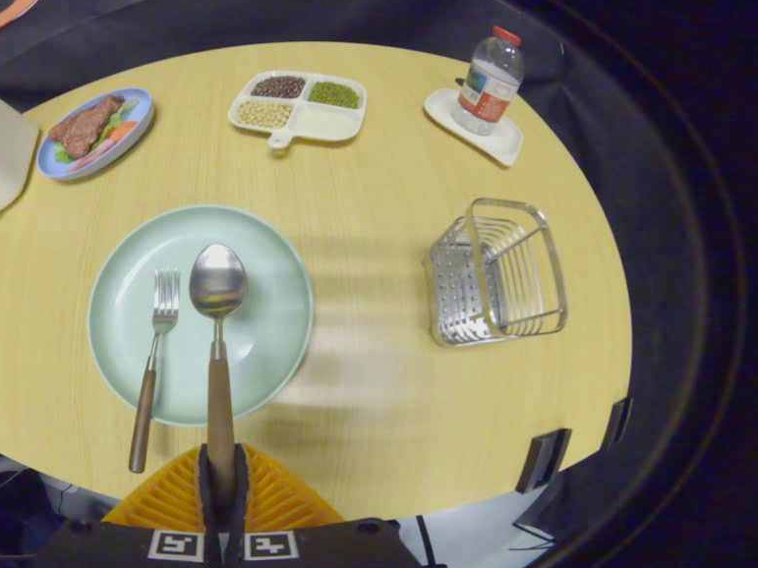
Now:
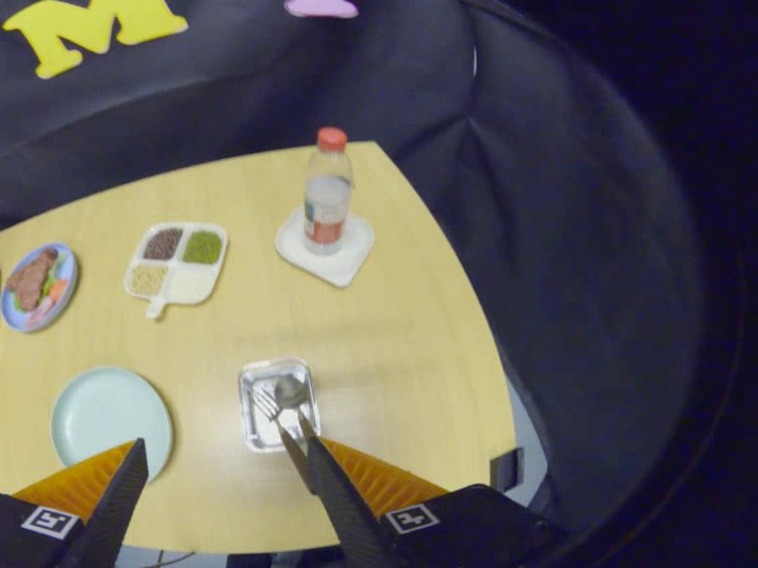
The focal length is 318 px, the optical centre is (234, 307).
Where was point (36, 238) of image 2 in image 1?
[97, 91]
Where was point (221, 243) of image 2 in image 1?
[359, 95]
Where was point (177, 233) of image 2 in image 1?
[297, 80]
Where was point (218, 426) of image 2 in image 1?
[372, 305]
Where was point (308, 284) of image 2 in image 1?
[464, 154]
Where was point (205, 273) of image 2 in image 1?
[345, 116]
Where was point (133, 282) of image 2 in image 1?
[241, 115]
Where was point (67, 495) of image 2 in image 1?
on the gripper
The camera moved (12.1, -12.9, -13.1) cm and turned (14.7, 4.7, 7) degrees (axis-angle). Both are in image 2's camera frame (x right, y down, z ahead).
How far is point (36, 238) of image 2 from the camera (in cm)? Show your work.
Same point in image 1: (97, 91)
Lens distortion: too large to triangulate
Depth by eye ~ 65.0 cm
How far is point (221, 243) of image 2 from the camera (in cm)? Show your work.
Same point in image 1: (359, 95)
Lens distortion: too large to triangulate
Depth by eye ~ 51.7 cm
